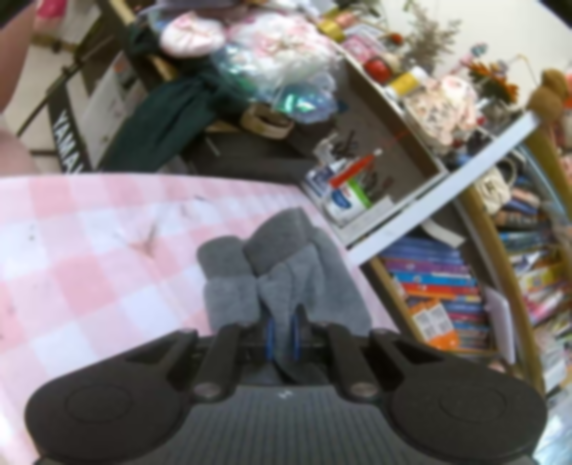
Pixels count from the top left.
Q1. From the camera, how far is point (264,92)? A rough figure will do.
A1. 31 centimetres

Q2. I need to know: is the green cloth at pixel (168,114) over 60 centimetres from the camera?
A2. No

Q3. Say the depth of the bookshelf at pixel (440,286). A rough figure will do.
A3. 61 centimetres

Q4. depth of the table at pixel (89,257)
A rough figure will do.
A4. 10 centimetres

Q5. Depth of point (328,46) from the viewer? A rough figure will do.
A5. 36 centimetres

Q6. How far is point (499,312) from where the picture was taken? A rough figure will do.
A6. 49 centimetres

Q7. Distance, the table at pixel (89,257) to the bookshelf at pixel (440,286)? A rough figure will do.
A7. 71 centimetres

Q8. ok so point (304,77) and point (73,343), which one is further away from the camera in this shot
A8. Point (304,77)

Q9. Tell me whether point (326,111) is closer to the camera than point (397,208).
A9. Yes

